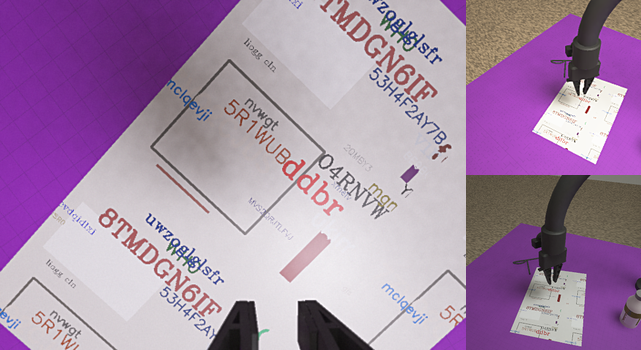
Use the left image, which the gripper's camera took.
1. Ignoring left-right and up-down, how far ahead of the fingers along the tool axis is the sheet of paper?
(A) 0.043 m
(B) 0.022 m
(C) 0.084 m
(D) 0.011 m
(C) 0.084 m
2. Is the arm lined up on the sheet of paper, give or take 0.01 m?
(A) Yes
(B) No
(B) No
